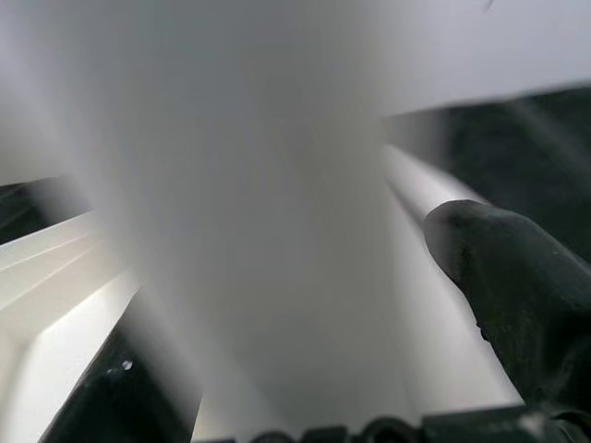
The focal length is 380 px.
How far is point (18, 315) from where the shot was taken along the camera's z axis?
0.255 m

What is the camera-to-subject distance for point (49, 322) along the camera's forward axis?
254mm

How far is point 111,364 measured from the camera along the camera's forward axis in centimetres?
6.6

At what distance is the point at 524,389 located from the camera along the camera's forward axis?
0.068 metres

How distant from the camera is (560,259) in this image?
0.065m
